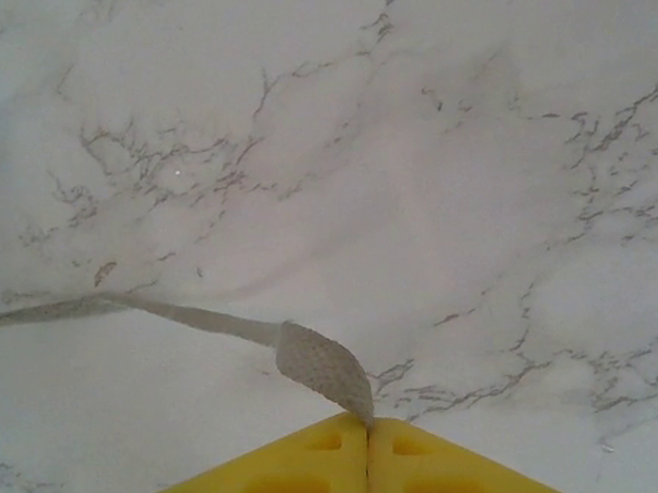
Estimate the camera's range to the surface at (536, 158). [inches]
Roughly 6.7 in from the viewpoint.
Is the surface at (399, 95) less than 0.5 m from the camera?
yes
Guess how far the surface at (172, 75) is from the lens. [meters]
It's roughly 0.233 m from the lens.
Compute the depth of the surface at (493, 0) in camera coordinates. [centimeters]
The depth is 17.8 cm.
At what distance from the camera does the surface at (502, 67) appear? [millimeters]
Maybe 176 mm.
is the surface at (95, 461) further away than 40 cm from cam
no
